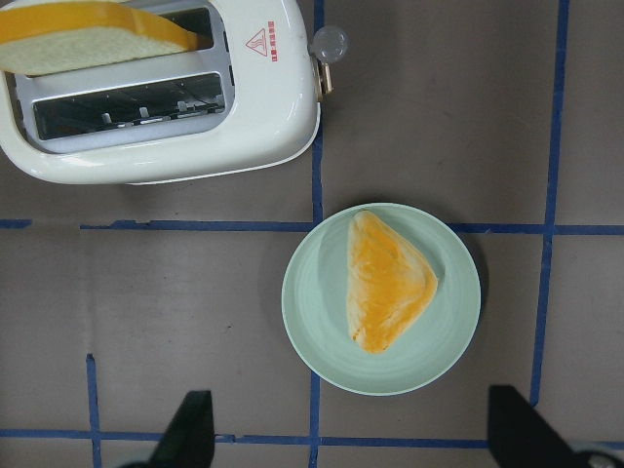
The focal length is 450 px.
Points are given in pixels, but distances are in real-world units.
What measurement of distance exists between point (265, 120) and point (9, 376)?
0.433 m

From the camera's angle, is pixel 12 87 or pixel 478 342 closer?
pixel 12 87

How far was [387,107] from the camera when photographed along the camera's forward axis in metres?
0.449

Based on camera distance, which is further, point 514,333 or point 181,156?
point 514,333

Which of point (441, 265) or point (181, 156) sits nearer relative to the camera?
point (181, 156)

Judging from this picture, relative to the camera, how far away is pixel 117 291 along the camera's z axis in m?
0.479

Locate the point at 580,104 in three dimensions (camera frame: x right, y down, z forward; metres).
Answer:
(0.260, -0.125, 0.444)

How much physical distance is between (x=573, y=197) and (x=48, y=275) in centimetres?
55.3

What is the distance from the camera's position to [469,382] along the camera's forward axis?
484 mm

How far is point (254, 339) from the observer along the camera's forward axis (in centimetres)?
48.3

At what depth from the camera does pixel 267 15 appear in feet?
0.939

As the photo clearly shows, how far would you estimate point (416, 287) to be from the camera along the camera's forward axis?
425 mm

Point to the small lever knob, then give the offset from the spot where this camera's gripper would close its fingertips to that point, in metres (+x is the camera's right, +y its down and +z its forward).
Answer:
(328, 40), offset (-0.004, -0.188, 0.143)

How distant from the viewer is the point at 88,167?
0.304 m

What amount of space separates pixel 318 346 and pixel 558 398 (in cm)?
26.6

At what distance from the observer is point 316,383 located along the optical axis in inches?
19.20

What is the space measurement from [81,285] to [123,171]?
230mm

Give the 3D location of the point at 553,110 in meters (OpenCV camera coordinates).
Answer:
(0.233, -0.119, 0.446)
